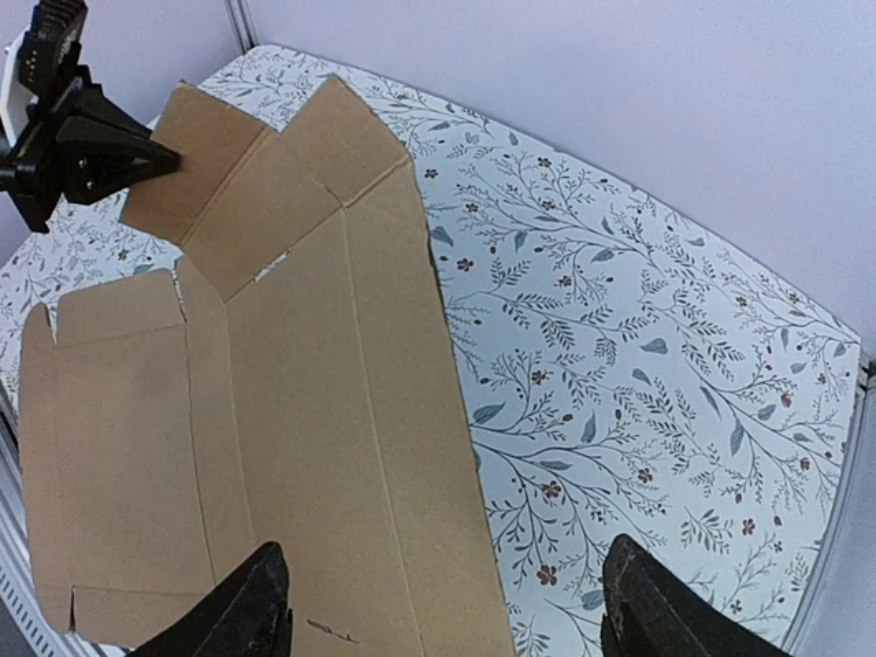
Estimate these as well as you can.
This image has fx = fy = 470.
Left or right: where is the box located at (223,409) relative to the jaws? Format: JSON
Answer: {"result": "left"}
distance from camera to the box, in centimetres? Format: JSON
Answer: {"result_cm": 36.5}
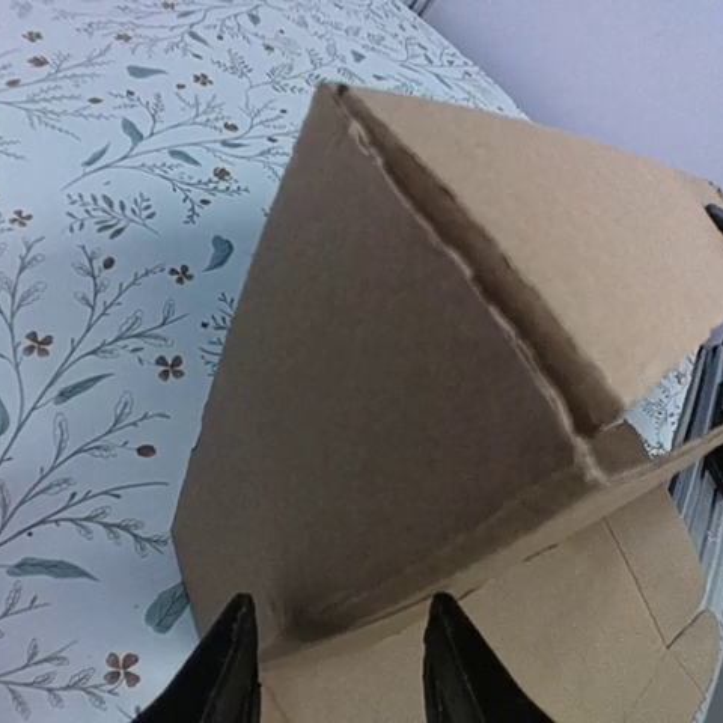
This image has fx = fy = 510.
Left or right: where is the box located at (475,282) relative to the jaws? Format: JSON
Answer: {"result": "right"}
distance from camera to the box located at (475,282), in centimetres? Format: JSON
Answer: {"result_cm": 5.3}
